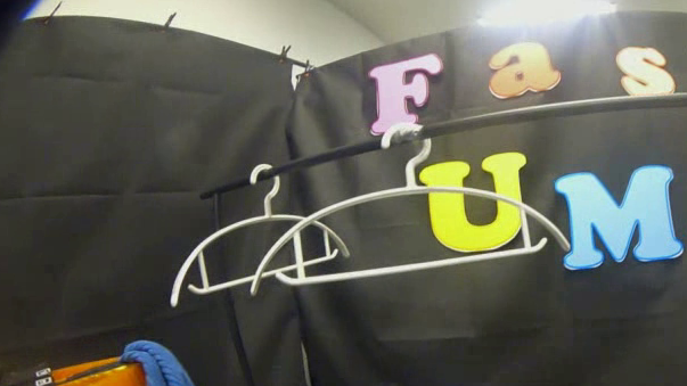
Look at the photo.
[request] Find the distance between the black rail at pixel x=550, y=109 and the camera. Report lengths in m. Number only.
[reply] 0.325
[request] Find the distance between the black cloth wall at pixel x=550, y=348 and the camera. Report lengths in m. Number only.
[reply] 0.723
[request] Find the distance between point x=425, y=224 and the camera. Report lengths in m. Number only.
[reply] 1.009
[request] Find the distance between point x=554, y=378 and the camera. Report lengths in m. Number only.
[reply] 0.689
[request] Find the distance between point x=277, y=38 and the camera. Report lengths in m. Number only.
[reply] 2.175
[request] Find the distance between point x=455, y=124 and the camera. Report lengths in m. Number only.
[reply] 0.391
